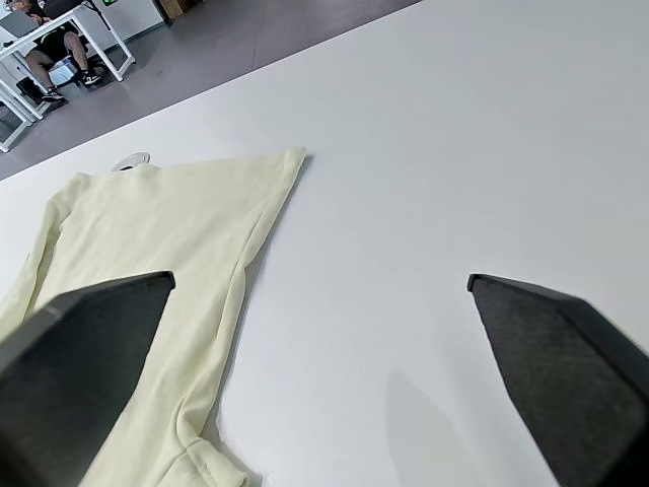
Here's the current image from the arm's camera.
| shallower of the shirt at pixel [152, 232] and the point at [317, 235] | The point at [317, 235] |
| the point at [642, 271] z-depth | 15 cm |
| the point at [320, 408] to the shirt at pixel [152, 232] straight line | 24 cm |
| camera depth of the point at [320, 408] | 16 cm |
